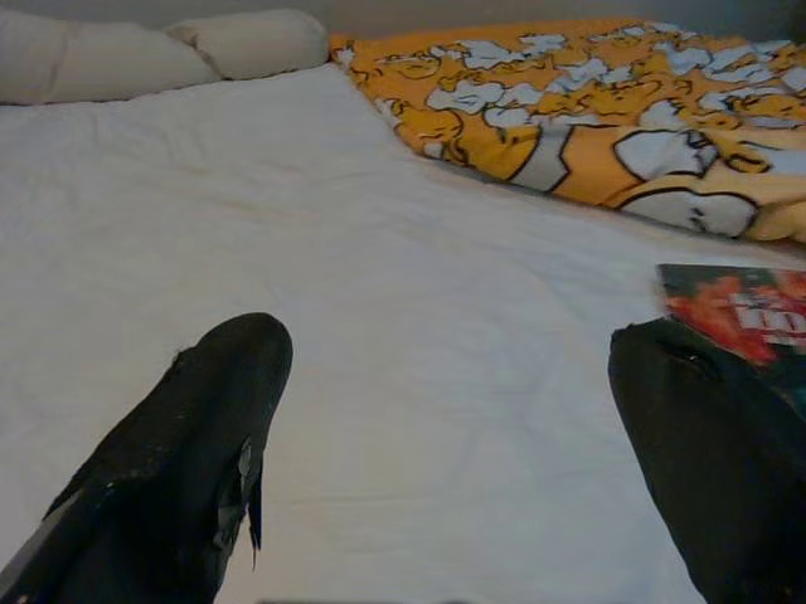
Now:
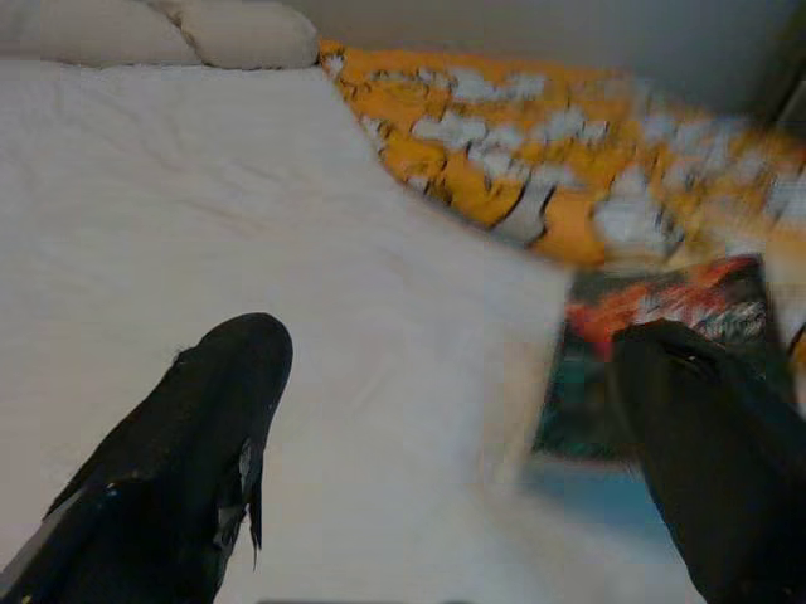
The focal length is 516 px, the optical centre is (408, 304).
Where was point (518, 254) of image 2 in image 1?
[541, 203]
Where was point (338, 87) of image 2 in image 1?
[350, 77]
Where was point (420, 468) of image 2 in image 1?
[450, 411]
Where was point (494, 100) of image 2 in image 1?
[509, 62]
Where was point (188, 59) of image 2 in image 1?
[206, 77]
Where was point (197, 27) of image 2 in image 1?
[211, 45]
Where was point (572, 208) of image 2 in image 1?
[593, 147]
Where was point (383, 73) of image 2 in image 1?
[394, 57]
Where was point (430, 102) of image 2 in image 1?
[442, 75]
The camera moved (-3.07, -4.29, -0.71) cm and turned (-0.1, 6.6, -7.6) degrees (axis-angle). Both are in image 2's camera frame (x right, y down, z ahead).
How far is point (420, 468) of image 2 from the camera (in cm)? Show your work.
Match in image 1: (450, 411)
Lens distortion: small
Without the rotation = (450, 411) rotated by (0.1, -6.6, 7.6) degrees = (376, 411)
Shift in y = 411 - 468 = -57 px
Pixels from centre = 411 - 304 = 107 px
Depth = (focal length * move down - pixels from centre * move ahead) / shift = (516 * (-4.29) - 107 * (-0.71)) / (-57) = (-2213.64 - (-75.97)) / (-57) = -2137.67 / (-57) = 37.5 cm
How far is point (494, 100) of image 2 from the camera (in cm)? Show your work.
Match in image 1: (509, 62)
Lens distortion: small
Without the rotation = (509, 62) rotated by (0.1, -6.6, 7.6) degrees = (479, 77)
Shift in y = 77 - 100 = -23 px
Pixels from centre = 77 - 304 = -227 px
Depth = (focal length * move down - pixels from centre * move ahead) / shift = (516 * (-4.29) - (-227) * (-0.71)) / (-23) = (-2213.64 - 161.17) / (-23) = -2374.81 / (-23) = 103.3 cm
